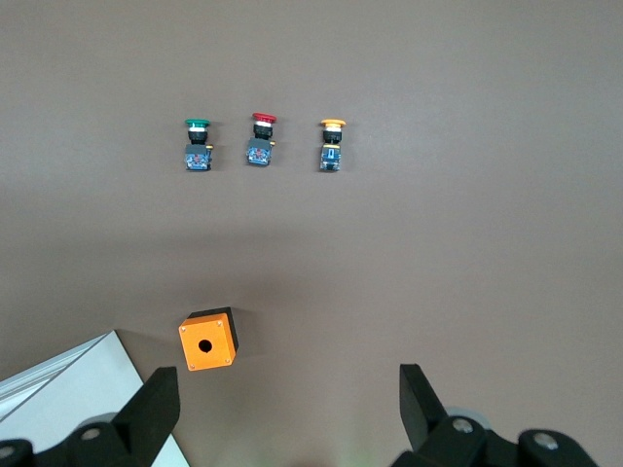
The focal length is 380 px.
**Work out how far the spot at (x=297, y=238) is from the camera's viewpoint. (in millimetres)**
approx. 637 mm

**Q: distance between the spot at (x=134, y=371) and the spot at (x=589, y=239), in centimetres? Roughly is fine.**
approx. 82 cm

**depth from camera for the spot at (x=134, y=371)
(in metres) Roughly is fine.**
approx. 0.66 m

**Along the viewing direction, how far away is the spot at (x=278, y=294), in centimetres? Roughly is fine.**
approx. 65 cm

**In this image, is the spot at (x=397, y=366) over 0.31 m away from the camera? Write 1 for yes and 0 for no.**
1

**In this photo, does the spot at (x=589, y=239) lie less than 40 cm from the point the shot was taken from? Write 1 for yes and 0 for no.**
0

